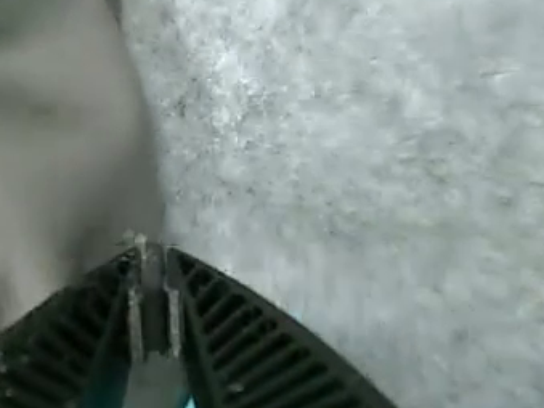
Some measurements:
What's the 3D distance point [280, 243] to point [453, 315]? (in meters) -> 0.045
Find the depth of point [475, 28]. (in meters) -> 0.163
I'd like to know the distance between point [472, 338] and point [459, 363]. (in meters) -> 0.007
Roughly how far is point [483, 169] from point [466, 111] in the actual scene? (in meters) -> 0.014
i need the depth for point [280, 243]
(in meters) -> 0.172
